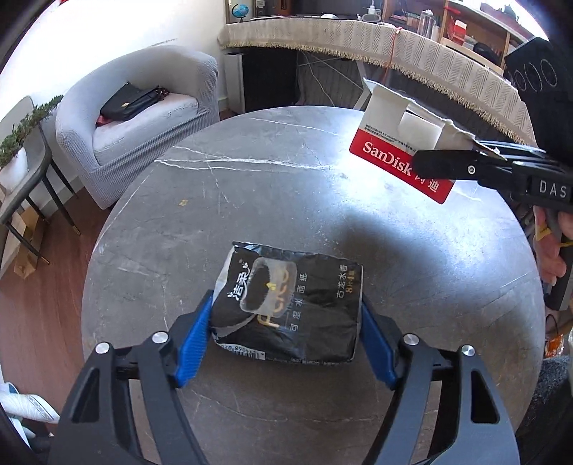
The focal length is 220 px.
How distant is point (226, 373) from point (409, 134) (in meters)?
0.178

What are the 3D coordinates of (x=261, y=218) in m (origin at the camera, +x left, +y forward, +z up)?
(0.017, 0.158, 0.013)

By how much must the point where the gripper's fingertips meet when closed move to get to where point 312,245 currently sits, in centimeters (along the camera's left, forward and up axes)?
(-1.9, 1.6, 2.9)

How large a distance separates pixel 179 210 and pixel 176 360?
12.6 cm

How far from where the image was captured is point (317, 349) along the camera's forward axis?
8.9 centimetres

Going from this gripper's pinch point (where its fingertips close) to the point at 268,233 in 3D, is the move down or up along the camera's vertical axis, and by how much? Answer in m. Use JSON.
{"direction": "up", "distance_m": 0.037}

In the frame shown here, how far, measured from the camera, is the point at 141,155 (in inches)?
27.81

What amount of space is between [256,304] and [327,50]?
1.038 metres

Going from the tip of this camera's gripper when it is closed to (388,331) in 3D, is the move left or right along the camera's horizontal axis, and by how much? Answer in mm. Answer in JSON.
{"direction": "right", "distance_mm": 44}

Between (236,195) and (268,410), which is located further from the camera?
(236,195)

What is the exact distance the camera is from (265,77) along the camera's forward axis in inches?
46.63

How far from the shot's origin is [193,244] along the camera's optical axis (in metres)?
0.144

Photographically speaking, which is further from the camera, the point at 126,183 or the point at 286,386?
the point at 126,183

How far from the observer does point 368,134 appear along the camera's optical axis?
12.8 cm

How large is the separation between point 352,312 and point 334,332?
1.3 cm

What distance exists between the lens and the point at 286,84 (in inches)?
52.08

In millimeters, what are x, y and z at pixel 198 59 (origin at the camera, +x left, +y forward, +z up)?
(347, 619, 719)

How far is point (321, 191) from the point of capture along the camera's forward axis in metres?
0.176

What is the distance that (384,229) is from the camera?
6.12 inches

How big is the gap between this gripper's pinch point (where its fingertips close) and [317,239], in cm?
4.4

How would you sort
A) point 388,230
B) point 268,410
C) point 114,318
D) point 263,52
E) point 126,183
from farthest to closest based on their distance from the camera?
point 263,52
point 126,183
point 388,230
point 114,318
point 268,410

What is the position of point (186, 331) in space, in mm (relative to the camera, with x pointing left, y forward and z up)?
(41, 79, -39)

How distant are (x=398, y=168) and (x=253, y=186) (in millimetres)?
113

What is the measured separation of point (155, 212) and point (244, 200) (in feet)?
0.251

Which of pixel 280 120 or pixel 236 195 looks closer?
pixel 236 195

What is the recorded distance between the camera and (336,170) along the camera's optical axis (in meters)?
0.194

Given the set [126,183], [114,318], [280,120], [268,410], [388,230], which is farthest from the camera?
[126,183]
